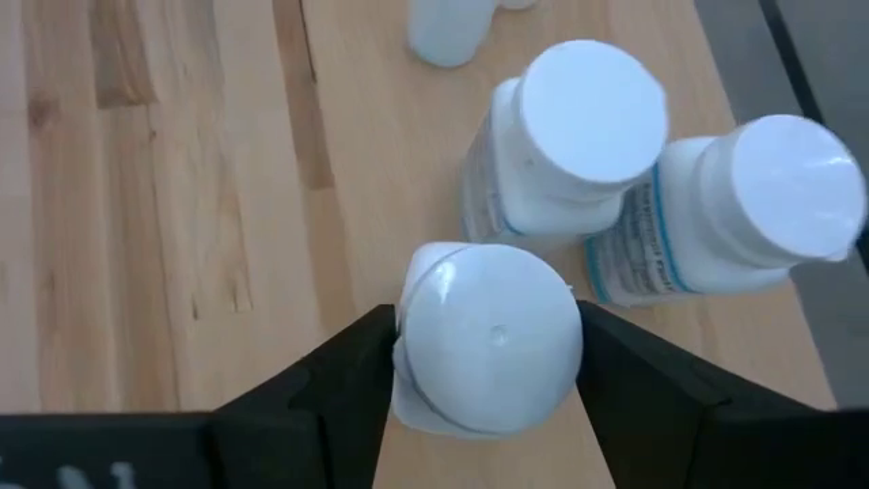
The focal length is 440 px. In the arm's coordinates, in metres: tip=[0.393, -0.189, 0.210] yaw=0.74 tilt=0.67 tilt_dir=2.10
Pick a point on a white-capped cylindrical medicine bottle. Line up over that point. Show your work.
White-capped cylindrical medicine bottle: pixel (489, 333)
Going straight down, the gripper lands at: (485, 324)
Error right in the picture ≈ -0.004 m
Error up in the picture ≈ -0.004 m
Picture right, in the arm's axes = (cos(yaw), sin(yaw)) = (cos(0.74), sin(0.74)) = (0.738, 0.674)
Picture up, in the arm's axes = (-sin(yaw), cos(yaw)) = (-0.674, 0.738)
Move = error right × picture right + error up × picture up = -0.004 × (0.738, 0.674) + (-0.004) × (-0.674, 0.738) = (0.000, -0.006) m
Goal = tip + move = (0.393, -0.189) + (0.000, -0.006) = (0.393, -0.195) m
Distance to move = √(0.000² + (-0.006)²) = 0.006 m
Lined up before the move (within 0.02 m)? 0.006 < 0.02, so yes
